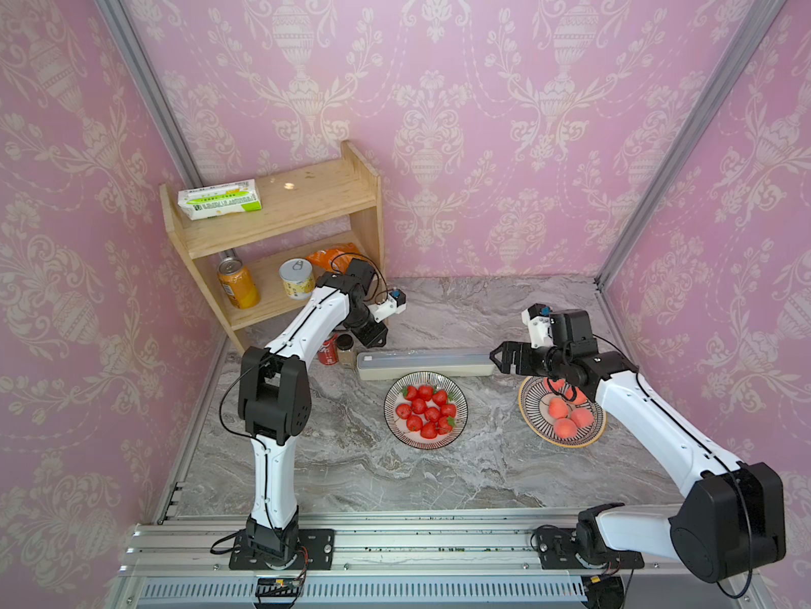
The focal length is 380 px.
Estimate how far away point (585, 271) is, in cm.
125.1
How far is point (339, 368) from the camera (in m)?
1.022
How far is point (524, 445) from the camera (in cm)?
88.8
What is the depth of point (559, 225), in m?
1.099
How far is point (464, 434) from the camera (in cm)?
90.8
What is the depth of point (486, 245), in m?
1.159
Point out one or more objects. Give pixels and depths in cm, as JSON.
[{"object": "orange drink can", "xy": [237, 281], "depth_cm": 80.1}, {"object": "wooden two-tier shelf", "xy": [261, 249], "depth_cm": 117.0}, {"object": "white yellow tin can", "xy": [296, 275], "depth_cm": 86.4}]
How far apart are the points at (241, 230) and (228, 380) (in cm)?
46.4
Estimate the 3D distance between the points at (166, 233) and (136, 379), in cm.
34.6
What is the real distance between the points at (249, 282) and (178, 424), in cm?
41.9
